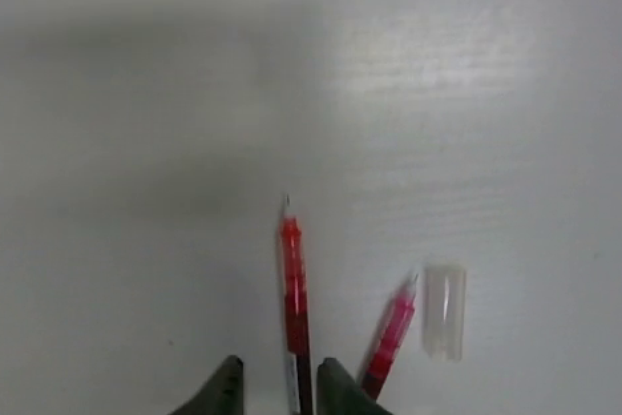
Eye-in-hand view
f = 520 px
> How far from the tips of my gripper is the red pen at <299, 382>?
Roughly 3 inches.
